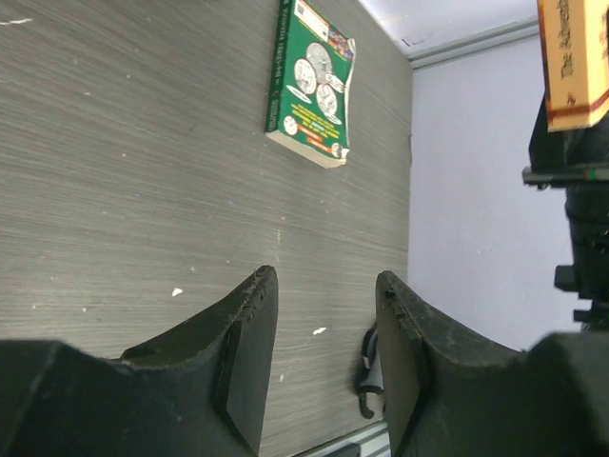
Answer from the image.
Range to the spot at column 458, row 161? Round it. Spell it out.
Answer:
seventy-nine centimetres
Of the spot at column 427, row 280 and the spot at column 288, row 251, which has the smaller depth?
Answer:
the spot at column 288, row 251
Roughly how far is the spot at column 257, row 74 from the spot at column 288, row 251 in the actual scene? Round it. Spell it out.
Answer:
twenty-two centimetres
Estimate the camera's range to the spot at column 269, row 63. Round it. Spell it out.
Answer:
fifty-one centimetres
